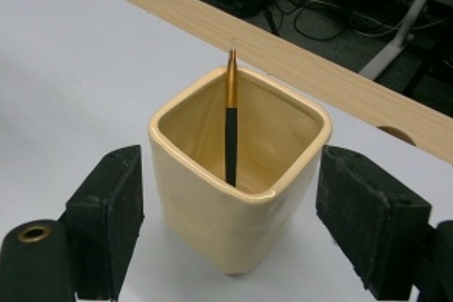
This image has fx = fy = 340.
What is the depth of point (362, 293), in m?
0.233
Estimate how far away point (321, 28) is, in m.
1.647
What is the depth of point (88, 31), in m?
0.430
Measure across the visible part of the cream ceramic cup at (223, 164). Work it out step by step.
Actual size ≈ 11.6 cm
Endpoints: (181, 236), (272, 82)
Size in pixels = √((272 - 181)² + (236 - 82)²) = 179 px
